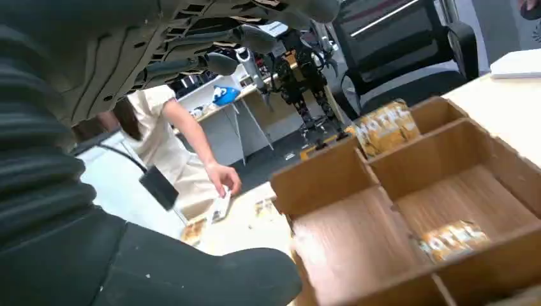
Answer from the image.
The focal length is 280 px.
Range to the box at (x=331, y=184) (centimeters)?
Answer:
28 cm
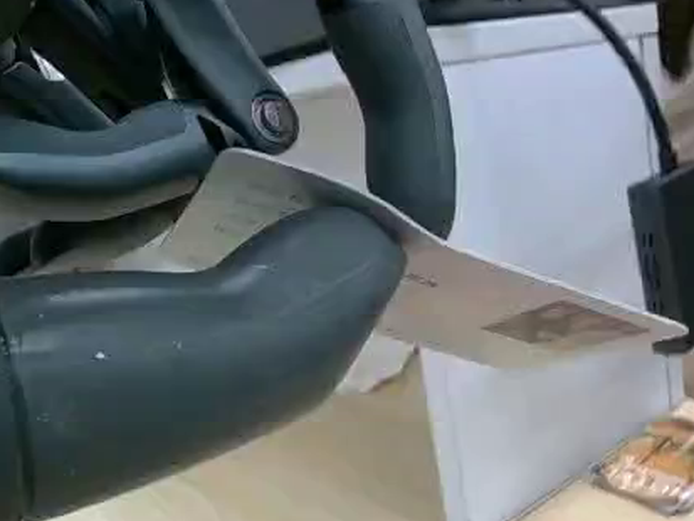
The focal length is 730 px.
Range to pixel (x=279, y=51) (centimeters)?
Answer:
38 cm
